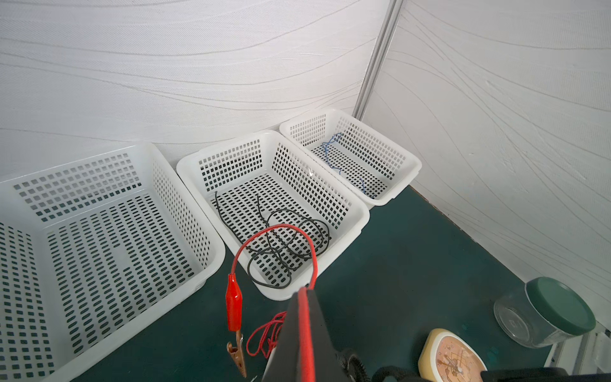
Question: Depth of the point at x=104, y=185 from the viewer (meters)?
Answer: ~0.446 m

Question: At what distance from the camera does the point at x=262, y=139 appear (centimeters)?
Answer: ~57.1 cm

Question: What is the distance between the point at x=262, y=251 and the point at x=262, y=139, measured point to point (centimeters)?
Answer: ~27.6 cm

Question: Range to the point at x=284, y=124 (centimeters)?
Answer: ~60.9 cm

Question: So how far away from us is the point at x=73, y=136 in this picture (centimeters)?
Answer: ~40.9 cm

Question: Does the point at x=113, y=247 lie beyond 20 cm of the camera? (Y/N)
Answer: Y

